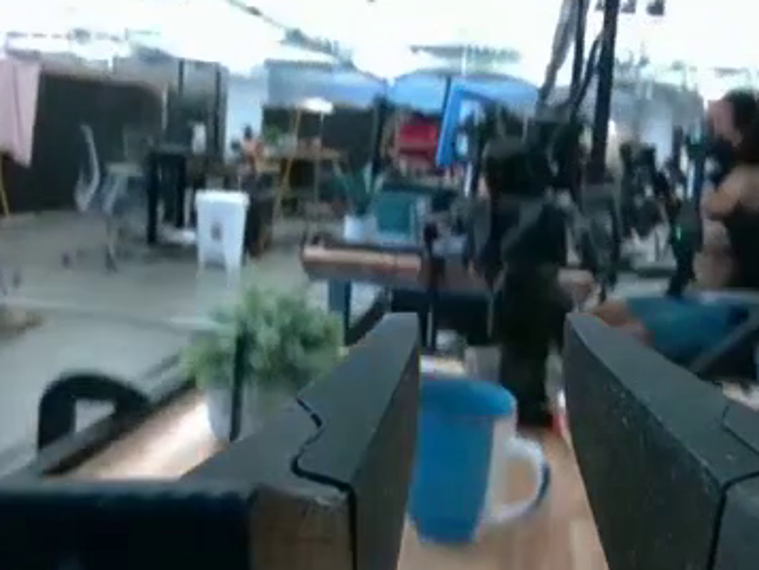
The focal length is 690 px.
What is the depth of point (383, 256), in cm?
193.0
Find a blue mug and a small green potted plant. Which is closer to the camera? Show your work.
Blue mug: at (468, 445), depth ≈ 47.8 cm
Small green potted plant: at (290, 334), depth ≈ 62.1 cm
Depths: 47.8 < 62.1
Answer: blue mug
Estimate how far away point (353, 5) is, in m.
5.352
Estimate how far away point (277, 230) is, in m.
5.735
